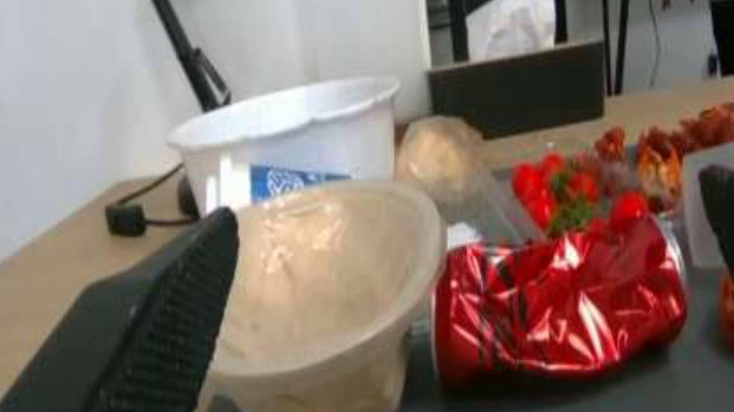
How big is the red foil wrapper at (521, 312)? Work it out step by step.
Physical span ≈ 12.8 cm
Edges: (432, 330), (683, 282)
Span in the image = √((683 − 432)² + (330 − 282)²) = 256 px
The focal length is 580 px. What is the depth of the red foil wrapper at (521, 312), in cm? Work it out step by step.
Distance from the camera = focal length × physical span / span in the image = 580 × 12.8 / 256 = 29.0 cm
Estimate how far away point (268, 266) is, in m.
0.378
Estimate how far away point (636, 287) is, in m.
0.297
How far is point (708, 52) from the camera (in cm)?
289.9
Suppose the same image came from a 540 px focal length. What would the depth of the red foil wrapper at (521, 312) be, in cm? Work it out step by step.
Distance from the camera = focal length × physical span / span in the image = 540 × 12.8 / 256 = 27.0 cm
